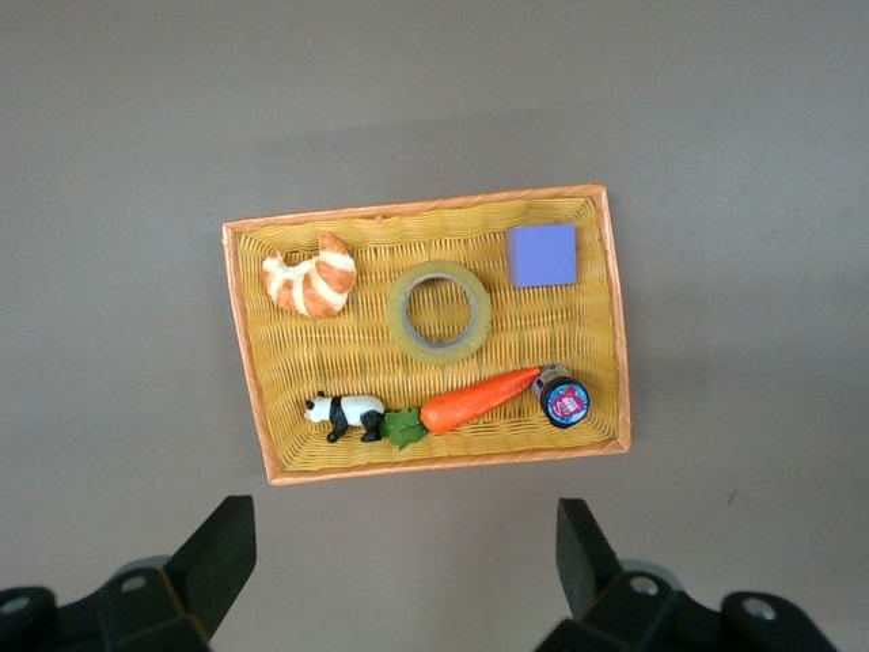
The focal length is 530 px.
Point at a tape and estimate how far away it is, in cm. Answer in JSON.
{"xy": [429, 352], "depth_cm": 57.9}
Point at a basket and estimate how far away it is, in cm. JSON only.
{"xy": [296, 356], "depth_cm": 60.9}
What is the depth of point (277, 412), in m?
0.587
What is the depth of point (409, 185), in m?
0.592
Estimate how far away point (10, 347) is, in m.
0.614
